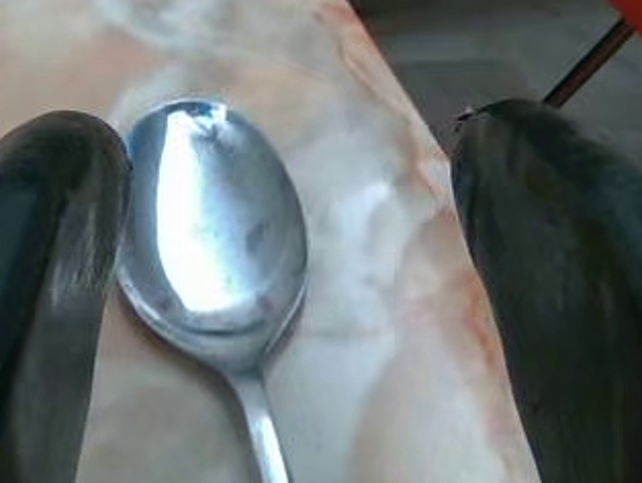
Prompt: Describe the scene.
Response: A shiny metal spoon lies on a pale surface with pinkish-orange marbling. Two dark gripper fingers frame the view on the left and right. Beyond the surface's edge is a grey area, with a thin dark rod and a bit of red in the top right corner.

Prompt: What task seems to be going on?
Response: Apparently picking up or placing a spoon

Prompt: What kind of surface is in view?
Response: A pale, marble-patterned surface

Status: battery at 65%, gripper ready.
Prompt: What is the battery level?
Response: 65%

Prompt: What's the depth to pixel (436, 197)?
Response: 196 mm

